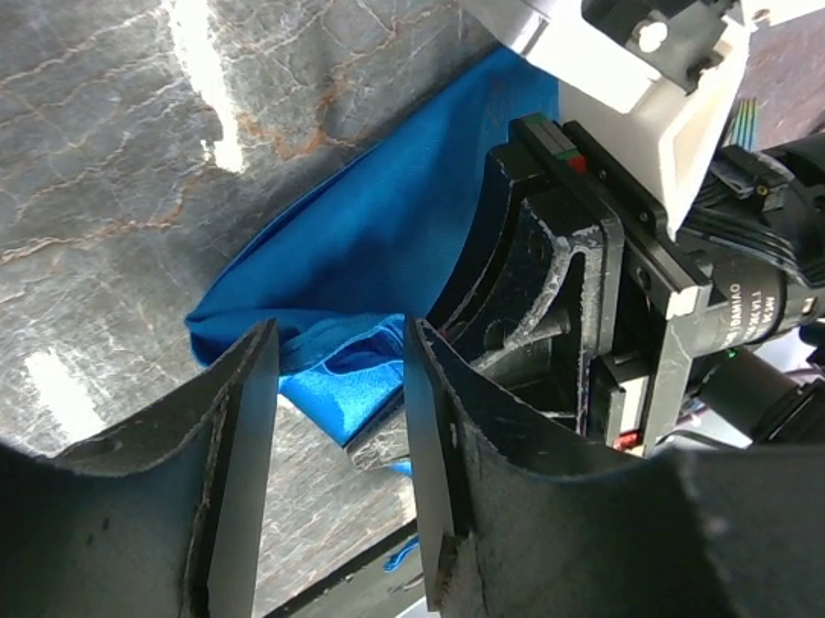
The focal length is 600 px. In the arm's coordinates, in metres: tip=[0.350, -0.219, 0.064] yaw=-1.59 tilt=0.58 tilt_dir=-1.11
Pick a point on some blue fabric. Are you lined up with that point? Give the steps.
Blue fabric: at (359, 256)
Where the gripper would land: (258, 232)
Offset right in the picture ≈ 0.031 m
Offset up in the picture ≈ -0.014 m
Picture right, in the arm's axes = (cos(yaw), sin(yaw)) = (cos(-1.59), sin(-1.59)) = (-0.019, -1.000)
Picture up, in the arm's axes = (-sin(yaw), cos(yaw)) = (1.000, -0.019)
Move = offset right × picture right + offset up × picture up = 0.031 × (-0.019, -1.000) + (-0.014) × (1.000, -0.019) = (-0.015, -0.031) m
New position = tip + move = (0.350, -0.219) + (-0.015, -0.031) = (0.335, -0.250) m
Distance to move = √((-0.015)² + (-0.031)²) = 0.034 m
Lined up (within 0.02 m)? 0.034 ≥ 0.02, so no
